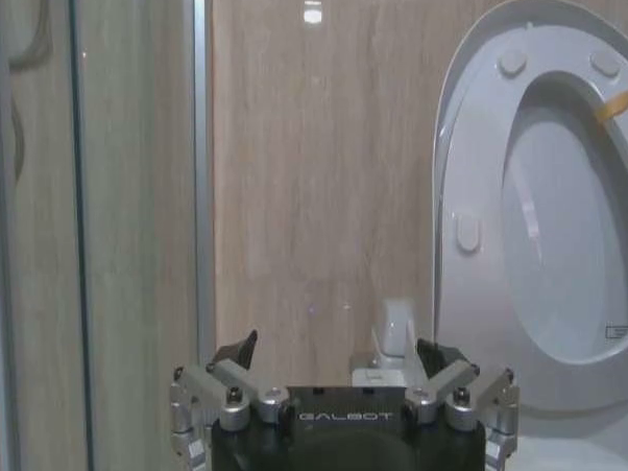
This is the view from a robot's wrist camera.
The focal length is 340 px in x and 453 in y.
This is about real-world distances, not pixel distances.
Point 452,85 and point 122,44 are 69 centimetres apart.
Looking at point 452,85 and point 232,36, the camera sits closer to point 452,85.
The distance from point 541,85 to point 369,237 is 43 centimetres.
The distance from the camera to point 369,237 is 82 centimetres.
Depth-wise, point 122,44 exceeds point 565,140 by 29 centimetres.
In camera coordinates, point 541,85 has a depth of 47 centimetres.
